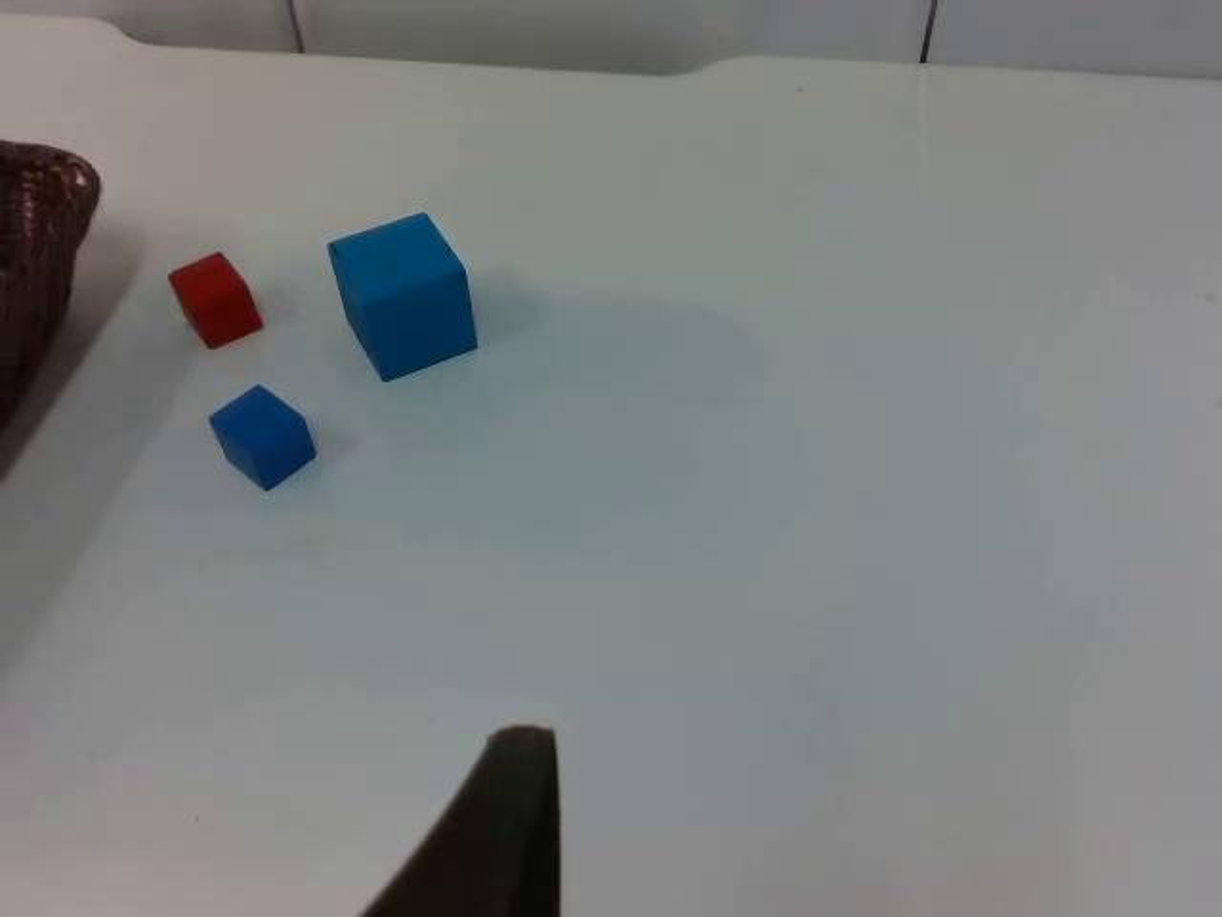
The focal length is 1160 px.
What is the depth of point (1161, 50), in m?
0.704
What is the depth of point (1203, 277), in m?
0.588
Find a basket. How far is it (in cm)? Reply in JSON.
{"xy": [48, 186], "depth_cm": 54.0}
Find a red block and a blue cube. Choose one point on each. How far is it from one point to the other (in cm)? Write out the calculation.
Red block: pixel (214, 295), depth ~ 55.0 cm
Blue cube: pixel (401, 277), depth ~ 51.7 cm
Difference across the image ~ 9.3 cm
Depth difference = 55.0 - 51.7 = 3.3 cm
Distance = sqrt(difference across the image**2 + depth difference**2) = sqrt(9.3**2 + 3.3**2) = 9.9 cm
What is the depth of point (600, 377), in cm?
55.0
